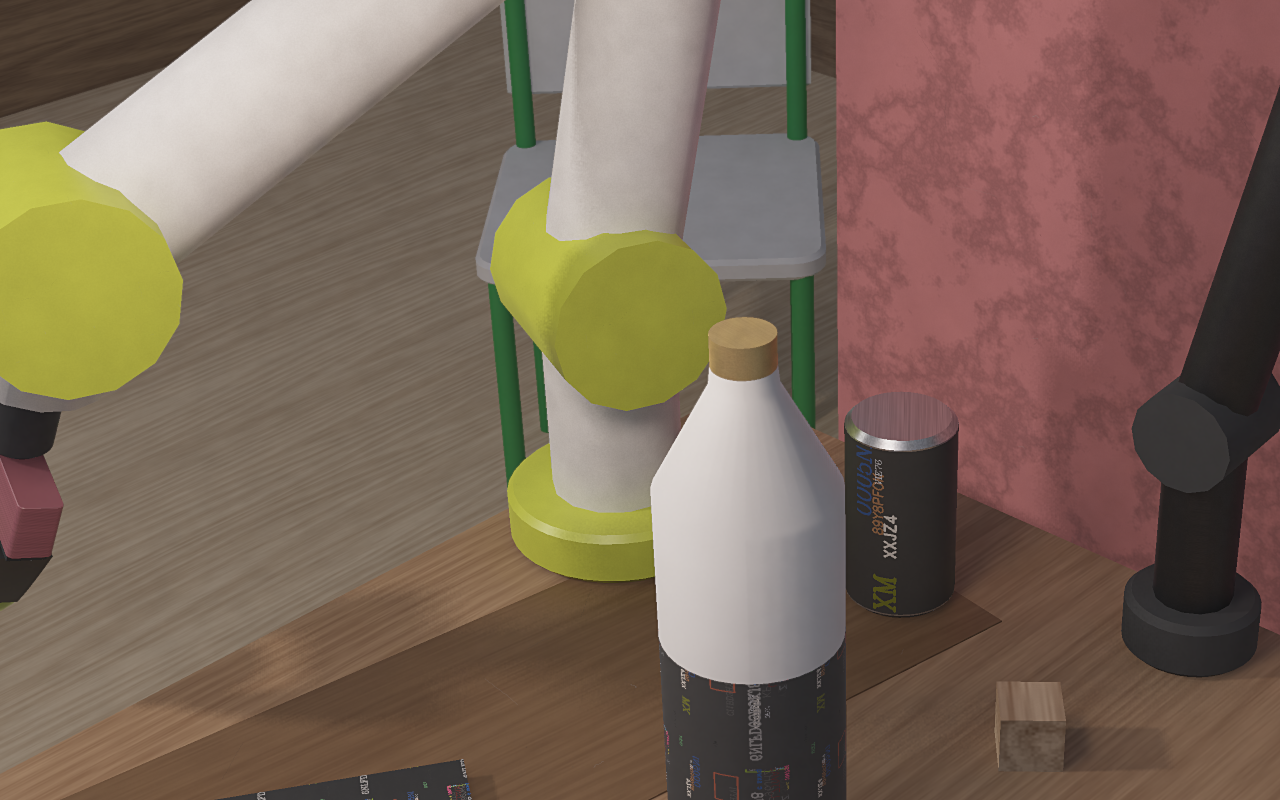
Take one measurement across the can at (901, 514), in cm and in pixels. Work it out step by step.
True span ≈ 13.4 cm
Edge pixels: (901, 392), (901, 617)
Apparent span = 617 - 392 = 225 px
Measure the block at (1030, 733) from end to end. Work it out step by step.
True span ≈ 4.7 cm
Edge pixels: (1030, 682), (1030, 771)
Apparent span = 771 - 682 = 89 px
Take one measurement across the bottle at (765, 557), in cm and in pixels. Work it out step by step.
True span ≈ 8.5 cm
Edge pixels: (654, 559), (844, 557)
Apparent span = sqrt((844 - 654)^2 + (559 - 557)^2) = 190 px
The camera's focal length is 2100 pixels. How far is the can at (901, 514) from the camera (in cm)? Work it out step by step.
Depth = focal length * true span / apparent span = 2100 * 13.4 / 225 = 125.1 cm
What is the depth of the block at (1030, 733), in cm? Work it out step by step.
Depth = focal length * true span / apparent span = 2100 * 4.7 / 89 = 110.9 cm
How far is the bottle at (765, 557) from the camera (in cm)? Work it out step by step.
Depth = focal length * true span / apparent span = 2100 * 8.5 / 190 = 93.9 cm
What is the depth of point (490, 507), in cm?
299.0
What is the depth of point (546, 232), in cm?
125.1
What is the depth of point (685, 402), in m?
3.230
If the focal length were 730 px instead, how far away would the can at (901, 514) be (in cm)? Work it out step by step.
Depth = focal length * true span / apparent span = 730 * 13.4 / 225 = 43.5 cm
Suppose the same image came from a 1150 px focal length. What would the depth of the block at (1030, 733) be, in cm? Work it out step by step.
Depth = focal length * true span / apparent span = 1150 * 4.7 / 89 = 60.7 cm
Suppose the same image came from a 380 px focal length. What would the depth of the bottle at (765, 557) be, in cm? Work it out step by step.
Depth = focal length * true span / apparent span = 380 * 8.5 / 190 = 17.0 cm
